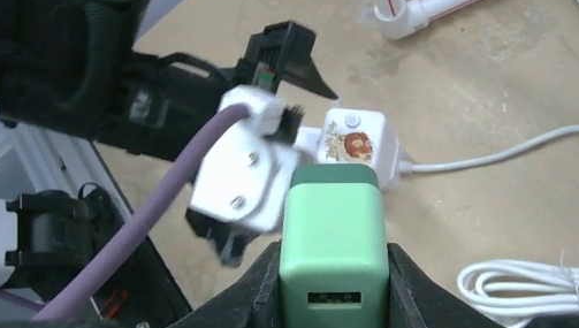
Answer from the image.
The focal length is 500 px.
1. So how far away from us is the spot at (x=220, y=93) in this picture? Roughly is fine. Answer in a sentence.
The camera's distance to the spot at (x=220, y=93) comes out to 30 cm.
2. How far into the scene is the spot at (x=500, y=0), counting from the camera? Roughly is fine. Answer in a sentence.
The spot at (x=500, y=0) sits 52 cm from the camera.
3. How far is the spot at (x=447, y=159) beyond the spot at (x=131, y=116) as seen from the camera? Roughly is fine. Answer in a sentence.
Depth-wise, the spot at (x=447, y=159) exceeds the spot at (x=131, y=116) by 21 cm.
